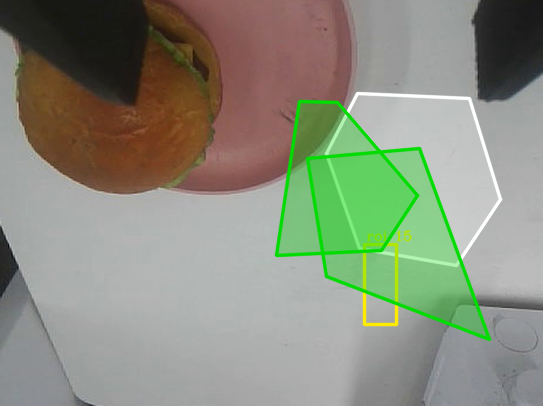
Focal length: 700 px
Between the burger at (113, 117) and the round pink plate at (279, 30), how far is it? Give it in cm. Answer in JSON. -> {"value_cm": 11.3}
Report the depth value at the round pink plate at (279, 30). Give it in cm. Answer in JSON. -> {"value_cm": 35.5}
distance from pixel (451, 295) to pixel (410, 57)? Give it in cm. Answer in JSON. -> {"value_cm": 22.0}
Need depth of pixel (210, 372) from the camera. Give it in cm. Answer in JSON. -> {"value_cm": 62.8}
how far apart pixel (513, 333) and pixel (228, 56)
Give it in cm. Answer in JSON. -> {"value_cm": 29.8}
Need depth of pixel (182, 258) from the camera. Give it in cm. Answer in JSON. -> {"value_cm": 52.0}
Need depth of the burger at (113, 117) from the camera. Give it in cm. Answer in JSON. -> {"value_cm": 28.0}
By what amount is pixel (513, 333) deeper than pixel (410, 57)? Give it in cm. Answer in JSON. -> {"value_cm": 13.1}
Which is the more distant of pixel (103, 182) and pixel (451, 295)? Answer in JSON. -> {"value": "pixel (451, 295)"}
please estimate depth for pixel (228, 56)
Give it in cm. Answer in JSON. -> {"value_cm": 36.9}
